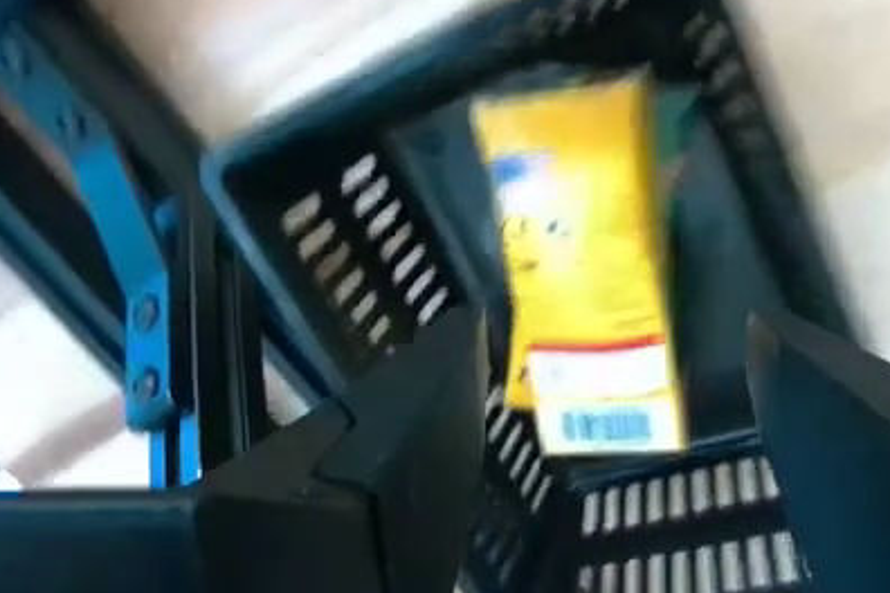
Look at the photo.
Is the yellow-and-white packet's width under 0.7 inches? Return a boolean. False
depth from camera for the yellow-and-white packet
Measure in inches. 6.6 inches.
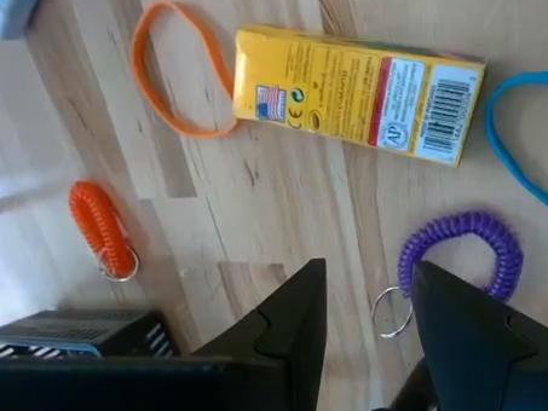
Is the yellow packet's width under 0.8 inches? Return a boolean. False
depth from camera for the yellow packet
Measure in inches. 5.8 inches.
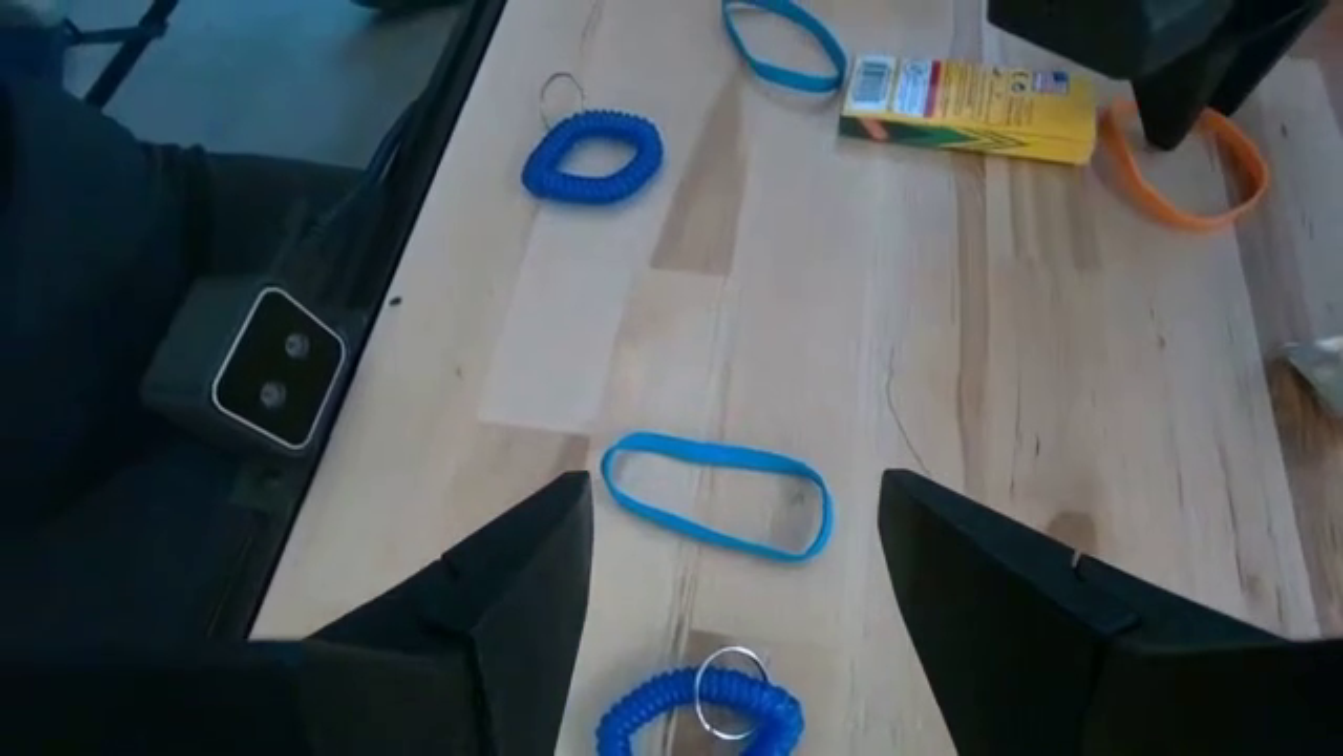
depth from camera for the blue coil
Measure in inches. 7.6 inches.
